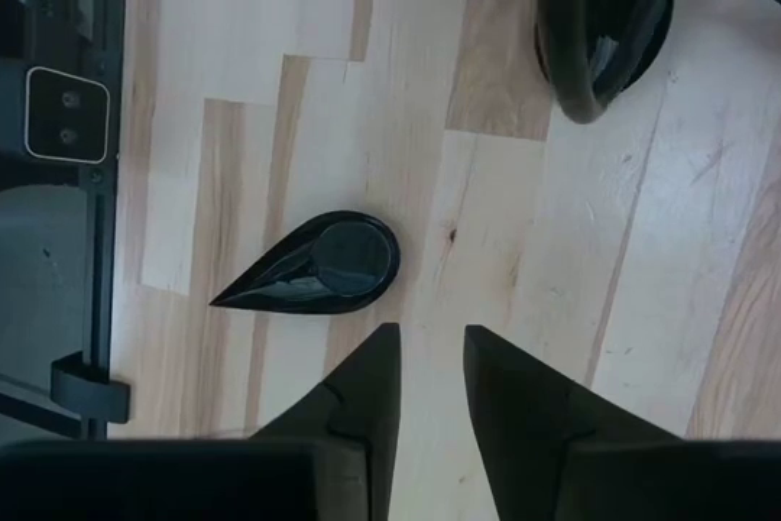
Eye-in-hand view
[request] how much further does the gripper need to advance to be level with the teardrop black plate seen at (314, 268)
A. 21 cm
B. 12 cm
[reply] B.
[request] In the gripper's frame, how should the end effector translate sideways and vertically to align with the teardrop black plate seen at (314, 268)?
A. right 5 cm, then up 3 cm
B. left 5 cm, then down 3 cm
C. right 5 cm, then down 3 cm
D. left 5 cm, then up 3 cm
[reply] B.
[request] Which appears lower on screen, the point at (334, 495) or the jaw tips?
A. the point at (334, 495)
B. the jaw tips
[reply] A.
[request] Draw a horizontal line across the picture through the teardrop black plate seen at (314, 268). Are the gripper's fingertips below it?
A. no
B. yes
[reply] B.
